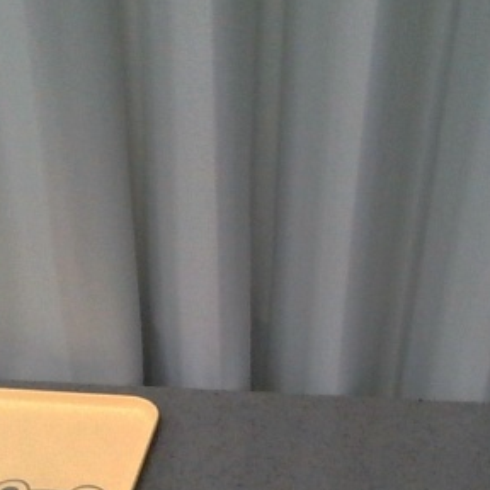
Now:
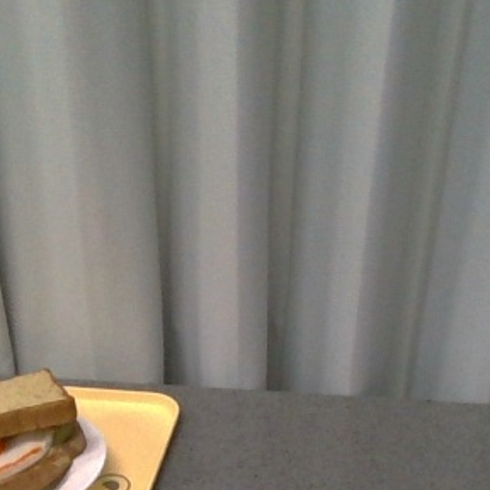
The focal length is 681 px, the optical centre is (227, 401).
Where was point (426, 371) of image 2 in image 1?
[417, 369]
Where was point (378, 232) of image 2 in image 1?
[366, 224]
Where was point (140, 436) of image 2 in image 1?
[116, 443]
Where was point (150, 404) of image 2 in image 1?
[127, 407]
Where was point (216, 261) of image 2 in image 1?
[196, 256]
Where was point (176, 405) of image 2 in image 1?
[154, 409]
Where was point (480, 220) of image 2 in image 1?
[473, 211]
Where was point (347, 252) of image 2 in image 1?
[334, 246]
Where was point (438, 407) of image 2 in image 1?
[429, 407]
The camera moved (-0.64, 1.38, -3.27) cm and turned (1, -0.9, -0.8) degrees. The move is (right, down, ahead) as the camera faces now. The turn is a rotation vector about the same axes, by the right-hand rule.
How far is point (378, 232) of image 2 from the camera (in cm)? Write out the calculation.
Match in image 1: (366, 224)
Lens distortion: small
Without the rotation = (366, 224) rotated by (-1, 0.9, 0.8) degrees = (379, 238)
Shift in y = 238 - 232 = 6 px, too small to triangulate
Depth ≈ 64.1 cm
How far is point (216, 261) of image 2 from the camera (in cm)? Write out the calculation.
Match in image 1: (196, 256)
Lens distortion: small
Without the rotation = (196, 256) rotated by (-1, 0.9, 0.8) degrees = (209, 268)
Shift in x = 209 - 216 = -7 px, too small to triangulate
Depth ≈ 66.6 cm
